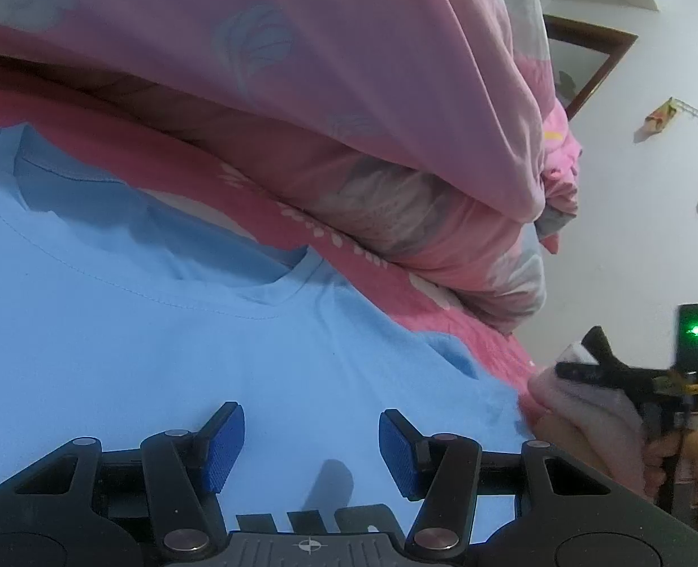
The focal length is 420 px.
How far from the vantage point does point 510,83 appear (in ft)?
0.710

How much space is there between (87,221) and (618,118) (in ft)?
6.550

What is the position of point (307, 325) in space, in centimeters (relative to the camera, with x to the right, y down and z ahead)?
(-2.2, 2.2, 22.3)

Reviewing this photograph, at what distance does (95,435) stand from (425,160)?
10.63 inches

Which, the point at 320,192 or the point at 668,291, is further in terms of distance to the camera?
the point at 668,291

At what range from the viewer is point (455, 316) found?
0.512 metres

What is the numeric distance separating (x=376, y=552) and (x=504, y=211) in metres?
0.393

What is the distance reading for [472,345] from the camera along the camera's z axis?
47.2 centimetres

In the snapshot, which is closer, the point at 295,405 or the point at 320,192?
the point at 295,405

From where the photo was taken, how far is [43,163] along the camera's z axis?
16.2 centimetres

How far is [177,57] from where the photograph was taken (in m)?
0.181

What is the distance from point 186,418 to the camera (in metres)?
0.128

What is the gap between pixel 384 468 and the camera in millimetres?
175

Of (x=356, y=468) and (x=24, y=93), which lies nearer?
(x=356, y=468)

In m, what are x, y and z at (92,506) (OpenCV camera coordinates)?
(-0.046, 0.040, 0.058)

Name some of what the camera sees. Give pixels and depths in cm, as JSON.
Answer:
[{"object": "light blue t-shirt", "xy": [95, 308], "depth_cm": 13.2}, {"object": "pale crumpled cloth", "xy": [593, 415], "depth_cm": 37.0}, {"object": "pink bedsheet", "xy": [367, 240], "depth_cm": 42.9}, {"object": "heaped pink quilt", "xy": [310, 60], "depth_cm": 19.4}]

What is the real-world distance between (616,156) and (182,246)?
5.917 ft

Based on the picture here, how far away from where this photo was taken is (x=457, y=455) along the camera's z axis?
0.091 metres
